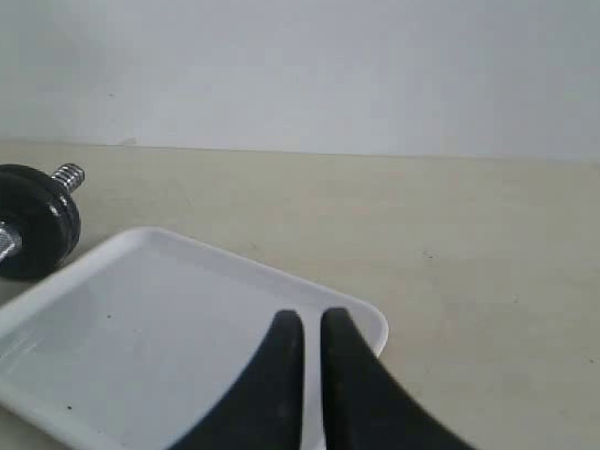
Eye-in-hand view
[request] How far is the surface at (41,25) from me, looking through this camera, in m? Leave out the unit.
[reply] 0.610
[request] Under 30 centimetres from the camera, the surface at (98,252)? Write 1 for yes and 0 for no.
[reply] 0
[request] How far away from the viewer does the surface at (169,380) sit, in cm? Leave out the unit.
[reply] 36.0
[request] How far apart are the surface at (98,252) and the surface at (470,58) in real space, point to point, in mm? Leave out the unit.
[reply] 442
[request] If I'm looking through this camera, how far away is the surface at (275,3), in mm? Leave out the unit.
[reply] 581
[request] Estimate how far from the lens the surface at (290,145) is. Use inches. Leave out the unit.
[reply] 26.7
